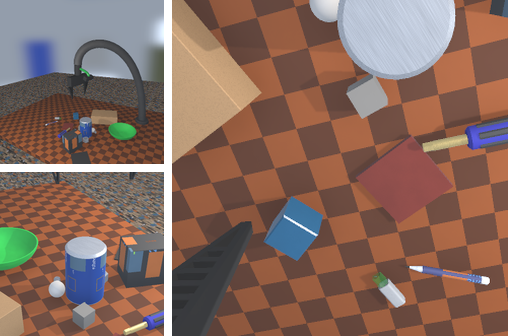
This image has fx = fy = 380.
<question>Give me the range from the camera to point 451,156. Tell me briefly.</question>
<answer>The distance from the camera to point 451,156 is 15.1 inches.</answer>
<question>Give me the range from the camera to the cube seen at 367,95. Tell me briefly.</question>
<answer>The distance from the camera to the cube seen at 367,95 is 13.3 inches.</answer>
<question>Give me the range from the camera to the screwdriver seen at 491,133. Tell me briefly.</question>
<answer>The distance from the camera to the screwdriver seen at 491,133 is 13.5 inches.</answer>
<question>Give me the range from the camera to the tile seen at 404,180. Tell me briefly.</question>
<answer>The distance from the camera to the tile seen at 404,180 is 15.4 inches.</answer>
<question>Give me the range from the camera to point 180,145. Tell me briefly.</question>
<answer>The distance from the camera to point 180,145 is 13.4 inches.</answer>
